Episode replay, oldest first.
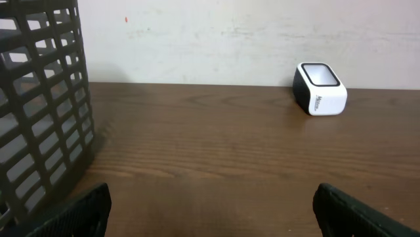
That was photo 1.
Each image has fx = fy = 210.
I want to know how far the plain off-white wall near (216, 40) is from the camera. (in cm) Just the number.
55.3
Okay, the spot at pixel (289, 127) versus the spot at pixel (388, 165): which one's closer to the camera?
spot at pixel (388, 165)
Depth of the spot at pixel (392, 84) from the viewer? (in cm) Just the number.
62.1
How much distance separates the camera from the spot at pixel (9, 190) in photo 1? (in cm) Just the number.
18.3
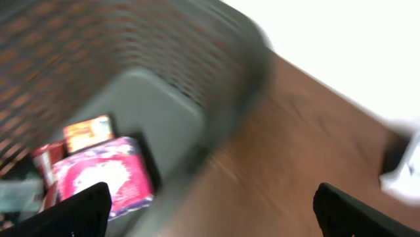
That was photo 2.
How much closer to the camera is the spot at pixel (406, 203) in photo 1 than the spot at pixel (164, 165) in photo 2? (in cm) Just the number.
12.6
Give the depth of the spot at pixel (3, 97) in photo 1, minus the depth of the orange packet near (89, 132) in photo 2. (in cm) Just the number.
-22.0
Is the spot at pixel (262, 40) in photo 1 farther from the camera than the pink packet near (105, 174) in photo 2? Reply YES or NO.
YES
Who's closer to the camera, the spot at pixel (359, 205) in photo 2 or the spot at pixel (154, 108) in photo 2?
spot at pixel (359, 205) in photo 2
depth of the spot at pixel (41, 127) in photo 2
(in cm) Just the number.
37.0
